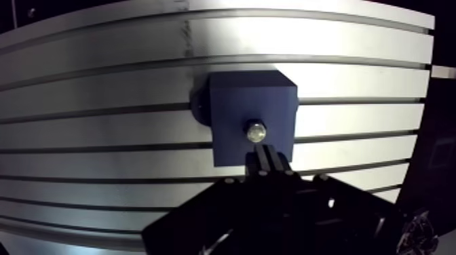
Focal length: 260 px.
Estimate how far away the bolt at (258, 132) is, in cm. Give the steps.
Physical span: about 1.7 cm
Edges: (246, 132), (266, 132)
Apparent span = 266 - 246 = 20 px
Distance from the camera = focal length * physical span / apparent span = 260 * 1.7 / 20 = 22.1 cm
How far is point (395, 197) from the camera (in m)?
0.36
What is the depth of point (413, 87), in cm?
28.0
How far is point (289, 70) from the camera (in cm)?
27.4
